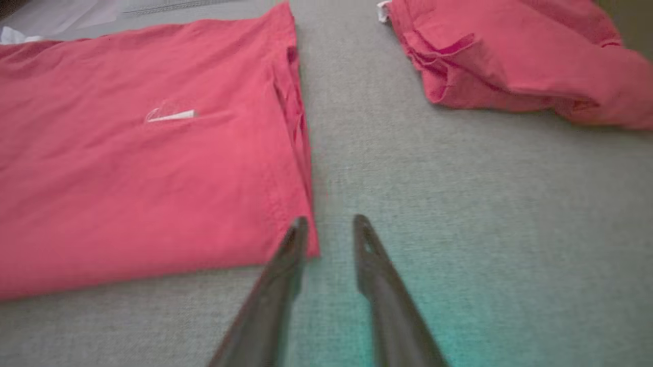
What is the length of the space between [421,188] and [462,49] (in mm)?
80

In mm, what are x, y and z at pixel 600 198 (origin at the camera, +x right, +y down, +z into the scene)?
(143, -3, 125)

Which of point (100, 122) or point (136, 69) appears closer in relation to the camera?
point (100, 122)

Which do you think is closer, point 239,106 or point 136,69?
point 239,106

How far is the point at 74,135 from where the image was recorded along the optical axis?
0.143 metres

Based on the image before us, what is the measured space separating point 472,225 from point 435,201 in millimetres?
20

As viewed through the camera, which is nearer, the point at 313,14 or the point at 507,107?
the point at 507,107

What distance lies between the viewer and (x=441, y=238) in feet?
0.380

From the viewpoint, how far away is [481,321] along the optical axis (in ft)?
0.323

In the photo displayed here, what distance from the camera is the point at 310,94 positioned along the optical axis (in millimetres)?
168

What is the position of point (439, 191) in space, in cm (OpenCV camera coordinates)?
(5.8, -0.6, 12.8)

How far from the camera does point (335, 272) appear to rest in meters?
0.111

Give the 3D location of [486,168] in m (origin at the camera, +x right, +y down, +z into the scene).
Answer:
(0.086, -0.019, 0.134)

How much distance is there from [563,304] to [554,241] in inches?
1.12

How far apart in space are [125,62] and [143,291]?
180 mm

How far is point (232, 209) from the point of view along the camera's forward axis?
0.113 m

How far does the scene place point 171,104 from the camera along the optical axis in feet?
0.509

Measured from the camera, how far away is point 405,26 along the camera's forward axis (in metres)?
0.192

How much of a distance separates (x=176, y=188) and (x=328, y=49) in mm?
158

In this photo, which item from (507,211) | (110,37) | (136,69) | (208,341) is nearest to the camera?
(208,341)

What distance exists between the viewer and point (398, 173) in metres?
0.134

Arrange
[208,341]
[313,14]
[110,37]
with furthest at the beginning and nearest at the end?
[313,14] > [110,37] > [208,341]

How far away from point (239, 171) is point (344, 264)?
0.066m
